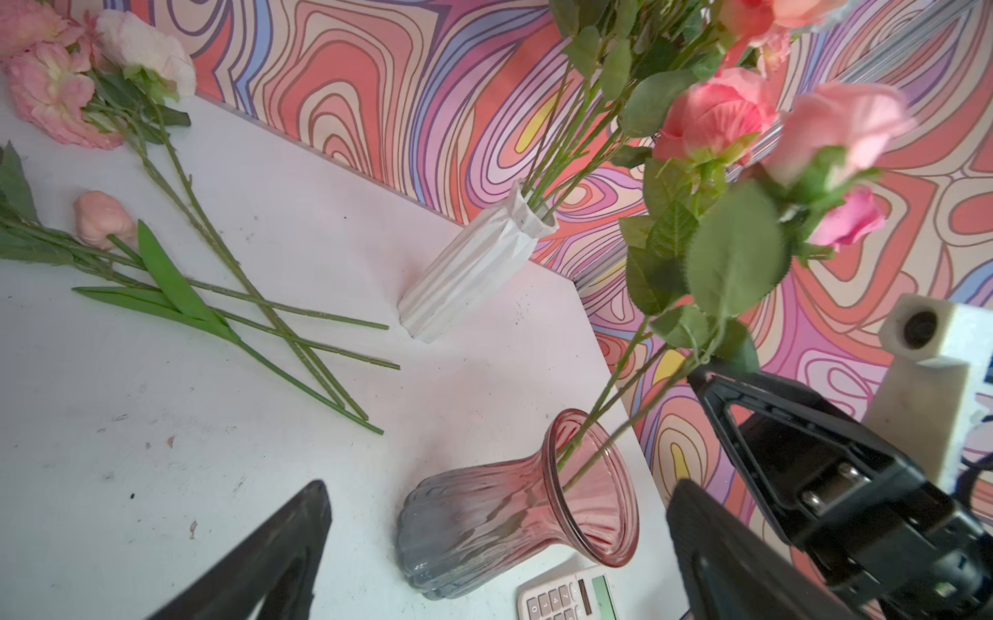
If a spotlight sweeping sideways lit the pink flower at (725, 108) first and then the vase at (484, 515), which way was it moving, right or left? Left.
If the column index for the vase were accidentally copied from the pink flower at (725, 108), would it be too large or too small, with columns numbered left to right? Too large.
